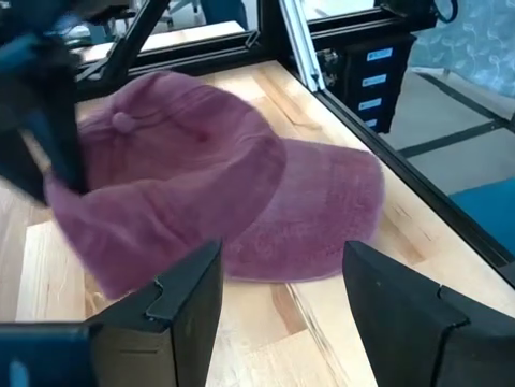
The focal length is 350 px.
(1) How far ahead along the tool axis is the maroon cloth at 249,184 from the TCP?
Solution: Along where the gripper points, the separation between its tips and the maroon cloth at 249,184 is 11.8 centimeters.
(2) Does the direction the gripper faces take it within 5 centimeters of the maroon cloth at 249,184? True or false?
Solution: true
